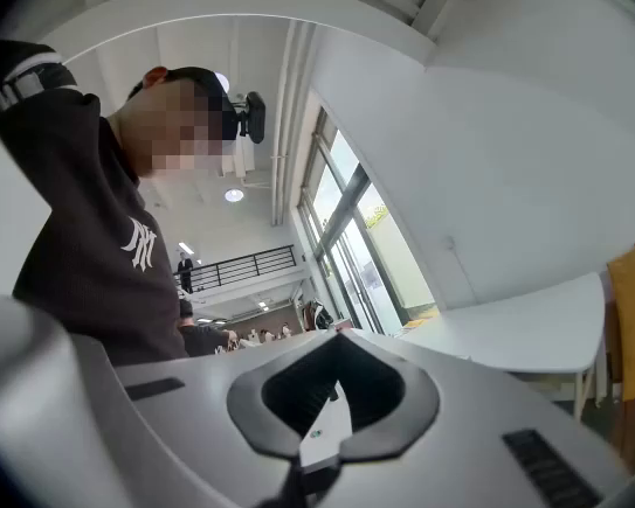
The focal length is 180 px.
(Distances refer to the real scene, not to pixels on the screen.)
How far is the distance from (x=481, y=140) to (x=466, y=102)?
0.284 metres

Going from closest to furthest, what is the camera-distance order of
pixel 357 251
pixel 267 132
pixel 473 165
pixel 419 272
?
pixel 473 165 → pixel 419 272 → pixel 357 251 → pixel 267 132

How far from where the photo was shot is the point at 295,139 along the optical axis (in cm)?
337.2

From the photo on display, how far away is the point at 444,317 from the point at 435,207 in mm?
864

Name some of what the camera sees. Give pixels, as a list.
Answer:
- thin pale blade-like strip (325, 424)

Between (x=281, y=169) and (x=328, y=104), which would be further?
(x=281, y=169)

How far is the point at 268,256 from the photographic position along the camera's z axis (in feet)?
18.353

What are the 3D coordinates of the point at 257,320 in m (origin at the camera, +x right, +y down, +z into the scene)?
(-2.431, 2.702, 6.892)

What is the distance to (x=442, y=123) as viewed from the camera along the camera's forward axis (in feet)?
2.835

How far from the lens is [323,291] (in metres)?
4.630

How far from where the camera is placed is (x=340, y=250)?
3.436 metres

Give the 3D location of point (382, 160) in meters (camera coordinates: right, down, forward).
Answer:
(0.635, -0.924, 1.524)

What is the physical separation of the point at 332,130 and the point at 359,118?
147.1cm

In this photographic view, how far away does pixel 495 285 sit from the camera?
83.8 centimetres

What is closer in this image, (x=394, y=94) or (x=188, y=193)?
(x=394, y=94)

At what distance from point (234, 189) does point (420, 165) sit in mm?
4677

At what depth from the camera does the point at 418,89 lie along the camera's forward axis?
2.961ft

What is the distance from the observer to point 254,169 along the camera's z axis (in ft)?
14.541
